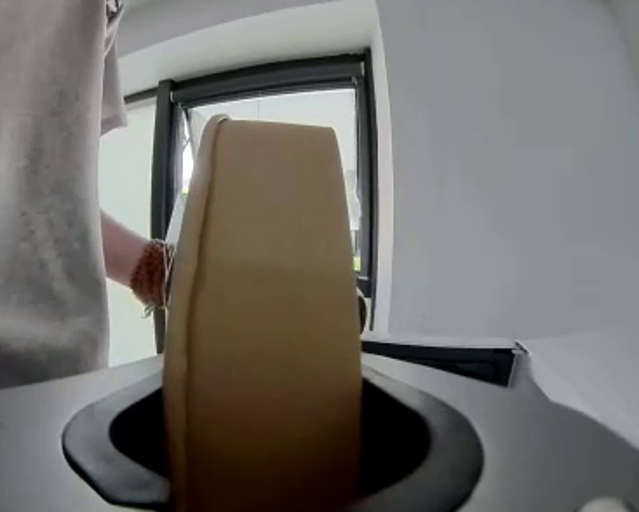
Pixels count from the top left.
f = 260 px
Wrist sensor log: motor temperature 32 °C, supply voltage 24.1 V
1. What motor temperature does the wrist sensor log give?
32 °C
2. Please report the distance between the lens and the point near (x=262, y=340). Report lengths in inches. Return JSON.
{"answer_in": 3.3}
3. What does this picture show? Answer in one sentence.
It shows a tall tan object close to the camera, with a person partly visible on the left and a dark-framed window or glass door behind.
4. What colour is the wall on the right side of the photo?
White or pale grey
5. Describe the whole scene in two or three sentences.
A tall tan object with a tapered shape stands in the middle of the view, rising from a dark-rimmed opening in a grey surface. Behind it is a dark-framed window or glass door set in a white wall. On the left, part of a person in a light grey top is visible, with something reddish-brown around the wrist.
